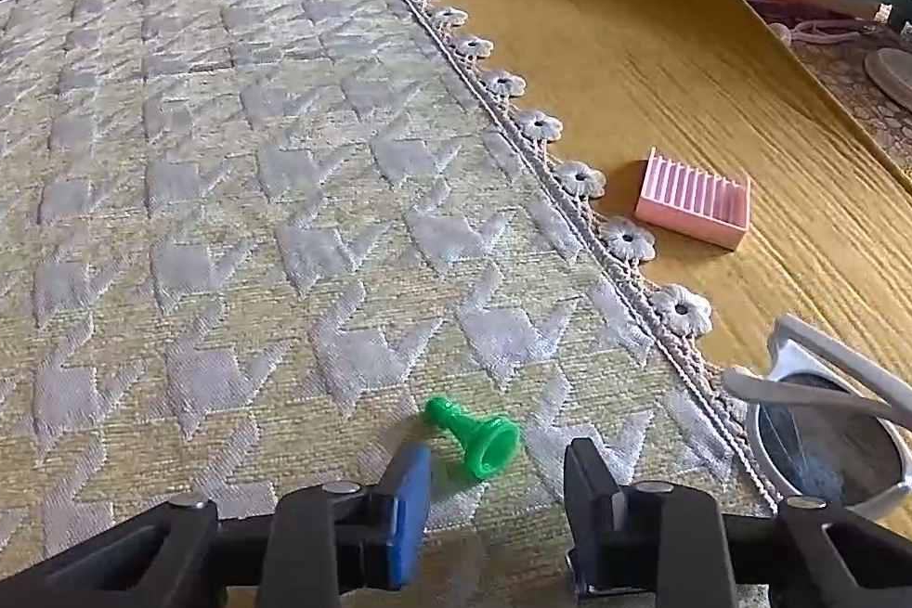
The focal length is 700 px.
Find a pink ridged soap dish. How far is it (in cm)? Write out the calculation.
Position in the image: (694, 201)
Edges: (640, 184), (749, 218)
Span in pixels = sqrt((749 - 640)**2 + (218 - 184)**2) = 114 px
Actual span ~ 4.3 cm
Depth = focal length * actual span / span in pixels = 700 * 4.3 / 114 = 26.4 cm
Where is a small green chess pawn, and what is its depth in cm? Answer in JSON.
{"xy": [475, 436], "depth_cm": 17.5}
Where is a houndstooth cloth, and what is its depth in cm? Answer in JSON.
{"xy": [135, 227], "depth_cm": 21.8}
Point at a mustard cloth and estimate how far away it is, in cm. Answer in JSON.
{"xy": [738, 88], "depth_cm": 33.6}
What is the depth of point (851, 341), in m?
0.225
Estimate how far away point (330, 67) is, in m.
0.297
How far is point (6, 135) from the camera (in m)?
0.244
